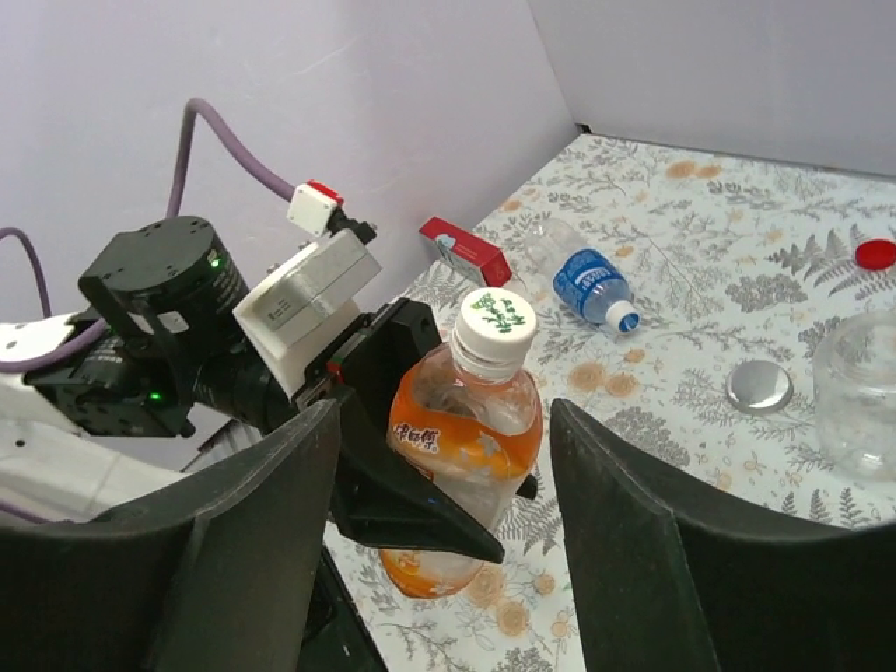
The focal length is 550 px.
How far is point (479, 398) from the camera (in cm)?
22.3
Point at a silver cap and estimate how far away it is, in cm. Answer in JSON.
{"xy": [758, 385], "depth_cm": 48.7}
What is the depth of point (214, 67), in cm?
66.1
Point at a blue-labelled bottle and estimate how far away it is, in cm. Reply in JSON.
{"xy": [583, 276], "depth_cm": 61.1}
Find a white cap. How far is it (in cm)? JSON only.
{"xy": [496, 322], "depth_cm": 20.0}
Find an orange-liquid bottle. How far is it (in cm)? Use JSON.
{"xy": [465, 420], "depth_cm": 23.2}
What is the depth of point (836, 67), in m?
0.567
